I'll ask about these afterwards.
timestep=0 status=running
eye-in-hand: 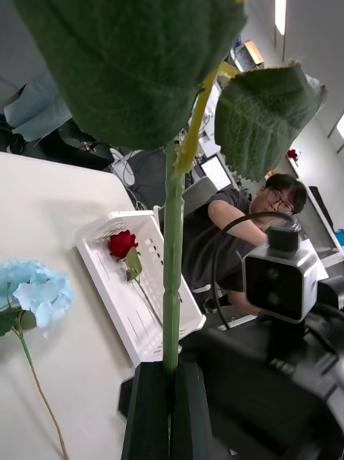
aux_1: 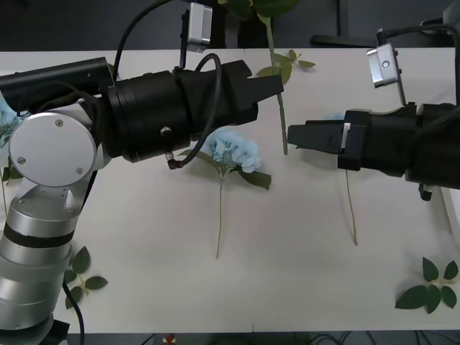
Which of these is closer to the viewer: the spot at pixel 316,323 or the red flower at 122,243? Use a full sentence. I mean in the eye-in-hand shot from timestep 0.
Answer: Comparing the spot at pixel 316,323 with the red flower at 122,243, the nearer to the camera is the spot at pixel 316,323.
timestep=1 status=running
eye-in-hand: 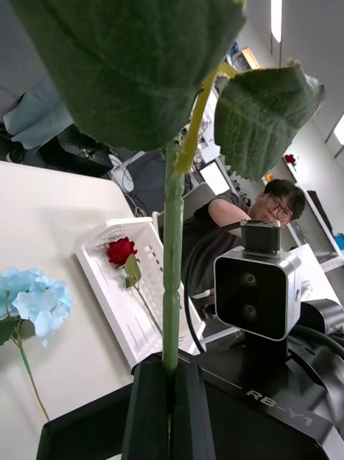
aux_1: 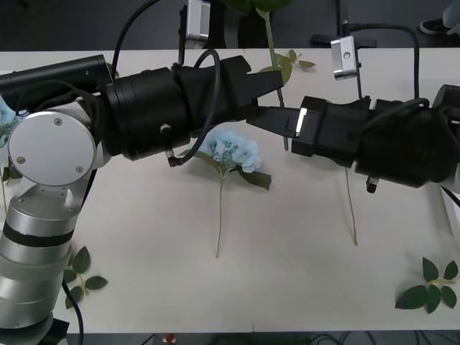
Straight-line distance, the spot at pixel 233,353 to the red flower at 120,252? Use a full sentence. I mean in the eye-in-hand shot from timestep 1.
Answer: As the crow flies, the spot at pixel 233,353 to the red flower at 120,252 is 57.2 cm.
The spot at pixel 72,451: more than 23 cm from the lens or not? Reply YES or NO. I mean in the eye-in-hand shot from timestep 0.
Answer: YES
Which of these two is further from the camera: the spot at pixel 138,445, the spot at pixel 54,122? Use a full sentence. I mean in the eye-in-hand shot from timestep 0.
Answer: Looking at the spot at pixel 138,445 and the spot at pixel 54,122, the one further back is the spot at pixel 54,122.
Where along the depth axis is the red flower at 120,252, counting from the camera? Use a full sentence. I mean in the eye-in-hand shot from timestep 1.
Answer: The depth of the red flower at 120,252 is 72.5 cm.
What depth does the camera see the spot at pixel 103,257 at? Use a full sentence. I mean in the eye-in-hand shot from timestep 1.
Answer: The camera is separated from the spot at pixel 103,257 by 73.4 cm.
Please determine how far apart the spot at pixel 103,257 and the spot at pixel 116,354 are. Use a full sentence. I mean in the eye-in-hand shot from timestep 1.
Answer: Going straight from the spot at pixel 103,257 to the spot at pixel 116,354 covers 24.0 cm.
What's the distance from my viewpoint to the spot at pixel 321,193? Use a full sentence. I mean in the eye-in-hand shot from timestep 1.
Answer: The image puts the spot at pixel 321,193 at a depth of 468.2 cm.
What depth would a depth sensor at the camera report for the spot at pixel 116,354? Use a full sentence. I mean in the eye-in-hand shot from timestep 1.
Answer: Measured from the camera, the spot at pixel 116,354 is 61.9 cm away.
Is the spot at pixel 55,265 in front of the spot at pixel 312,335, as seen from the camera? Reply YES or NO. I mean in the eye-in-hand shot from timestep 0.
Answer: NO
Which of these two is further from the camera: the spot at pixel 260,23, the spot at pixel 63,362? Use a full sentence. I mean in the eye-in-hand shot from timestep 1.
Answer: Between the spot at pixel 260,23 and the spot at pixel 63,362, the one lying at greater depth is the spot at pixel 260,23.
